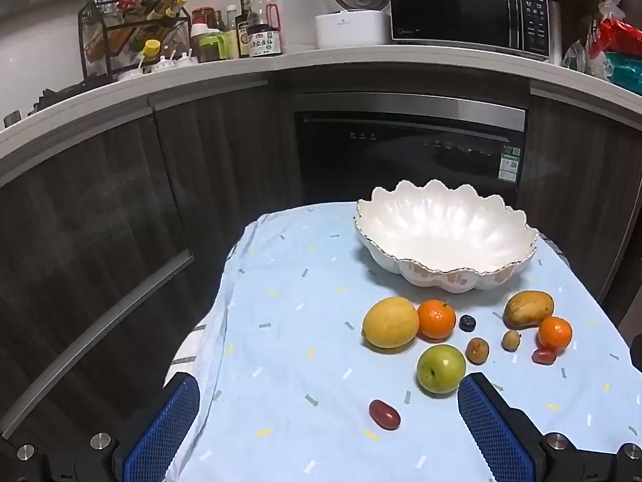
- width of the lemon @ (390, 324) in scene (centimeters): 6.1
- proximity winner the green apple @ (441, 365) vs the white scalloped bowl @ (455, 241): green apple
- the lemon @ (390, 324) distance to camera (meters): 0.318
